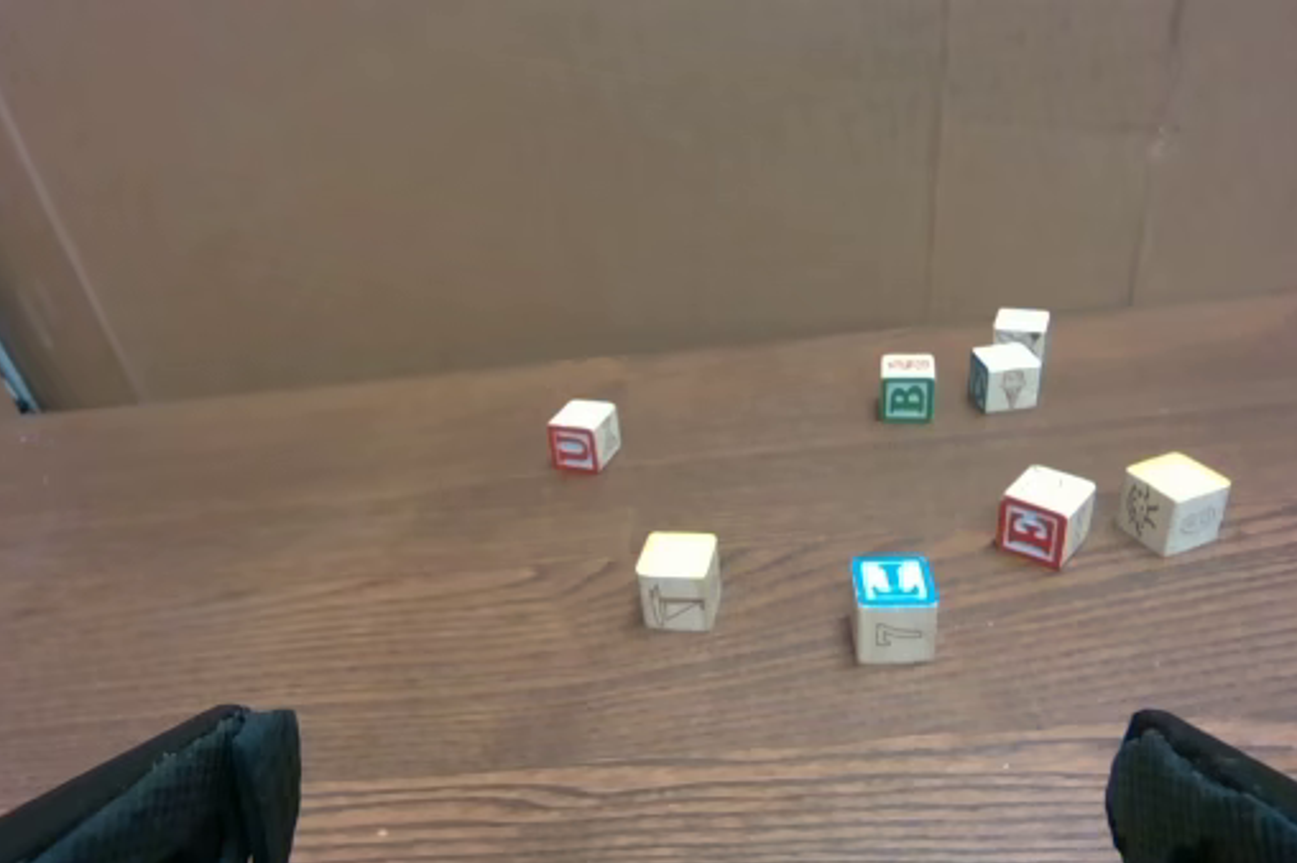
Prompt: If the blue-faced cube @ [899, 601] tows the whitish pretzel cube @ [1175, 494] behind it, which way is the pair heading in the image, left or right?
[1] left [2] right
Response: 1

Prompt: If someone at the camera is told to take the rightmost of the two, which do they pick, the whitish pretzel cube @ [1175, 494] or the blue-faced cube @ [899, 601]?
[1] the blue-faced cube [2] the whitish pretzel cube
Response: 2

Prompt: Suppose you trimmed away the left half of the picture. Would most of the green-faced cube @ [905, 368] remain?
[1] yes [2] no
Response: 1

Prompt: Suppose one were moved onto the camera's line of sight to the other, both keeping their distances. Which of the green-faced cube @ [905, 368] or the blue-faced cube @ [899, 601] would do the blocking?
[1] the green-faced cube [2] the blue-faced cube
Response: 2

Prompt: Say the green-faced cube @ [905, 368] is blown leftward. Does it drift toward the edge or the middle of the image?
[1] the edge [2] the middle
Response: 2

